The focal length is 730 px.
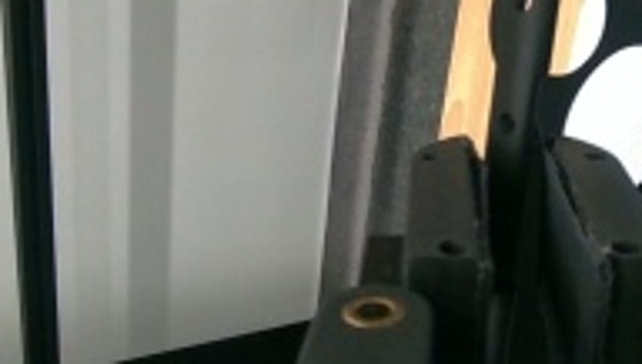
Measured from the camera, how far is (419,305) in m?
0.07

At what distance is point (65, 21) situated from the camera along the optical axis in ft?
3.87

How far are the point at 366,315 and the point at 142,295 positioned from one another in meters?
1.41

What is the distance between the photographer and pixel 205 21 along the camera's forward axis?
1282 mm

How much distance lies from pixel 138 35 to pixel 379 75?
18.64 inches

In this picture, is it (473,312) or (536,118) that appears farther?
(536,118)

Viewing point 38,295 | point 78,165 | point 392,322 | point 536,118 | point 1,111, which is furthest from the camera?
point 78,165

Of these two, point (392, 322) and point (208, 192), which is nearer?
point (392, 322)

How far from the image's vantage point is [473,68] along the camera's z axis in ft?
1.22

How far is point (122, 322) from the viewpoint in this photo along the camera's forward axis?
4.705 feet

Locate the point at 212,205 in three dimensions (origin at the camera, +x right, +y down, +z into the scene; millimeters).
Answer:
(-198, 43, 1428)

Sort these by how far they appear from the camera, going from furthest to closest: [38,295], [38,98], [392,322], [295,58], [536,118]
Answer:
1. [295,58]
2. [38,295]
3. [38,98]
4. [536,118]
5. [392,322]

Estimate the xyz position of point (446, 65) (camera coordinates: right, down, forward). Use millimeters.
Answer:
(233, -216, 1313)

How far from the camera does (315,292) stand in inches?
65.45

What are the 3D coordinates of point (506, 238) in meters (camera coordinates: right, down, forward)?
(0.027, 0.008, 0.102)

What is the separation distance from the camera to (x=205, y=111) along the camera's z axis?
134.7 centimetres

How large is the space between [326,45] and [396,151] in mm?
257

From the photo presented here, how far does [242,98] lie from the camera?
1.37 m

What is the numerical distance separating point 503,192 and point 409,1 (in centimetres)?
132.1

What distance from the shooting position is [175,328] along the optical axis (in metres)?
1.50

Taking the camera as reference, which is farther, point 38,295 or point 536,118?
point 38,295

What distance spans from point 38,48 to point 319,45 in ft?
2.08

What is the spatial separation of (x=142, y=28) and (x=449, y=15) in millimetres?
523
